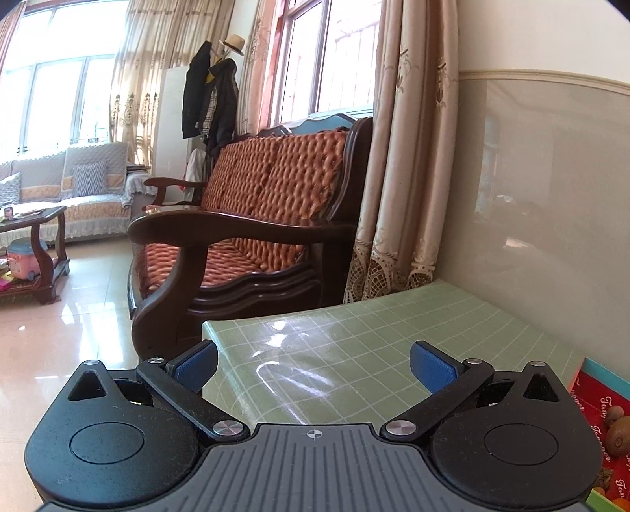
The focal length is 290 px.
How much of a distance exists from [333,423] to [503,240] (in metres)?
0.533

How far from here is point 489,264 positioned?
1.879ft

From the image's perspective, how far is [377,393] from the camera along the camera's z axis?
0.910ft

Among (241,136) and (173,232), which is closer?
(173,232)

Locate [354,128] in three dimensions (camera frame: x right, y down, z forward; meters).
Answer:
(0.107, -0.396, 0.736)

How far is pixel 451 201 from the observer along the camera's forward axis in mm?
640

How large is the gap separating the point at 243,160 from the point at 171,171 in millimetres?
1459

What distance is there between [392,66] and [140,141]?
293.4 cm

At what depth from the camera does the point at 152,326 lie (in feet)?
1.900

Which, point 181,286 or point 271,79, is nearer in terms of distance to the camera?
point 181,286

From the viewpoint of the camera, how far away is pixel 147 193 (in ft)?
6.086

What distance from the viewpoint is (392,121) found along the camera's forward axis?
578 mm

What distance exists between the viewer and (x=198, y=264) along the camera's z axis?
595 millimetres

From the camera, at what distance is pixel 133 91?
2.230 m

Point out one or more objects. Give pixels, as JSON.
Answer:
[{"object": "brown fruits", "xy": [616, 427]}]

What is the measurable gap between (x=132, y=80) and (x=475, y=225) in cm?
341.1

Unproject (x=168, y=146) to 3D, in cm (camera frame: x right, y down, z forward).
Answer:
(-137.9, -118.6, 233.2)

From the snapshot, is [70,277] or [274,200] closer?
[274,200]
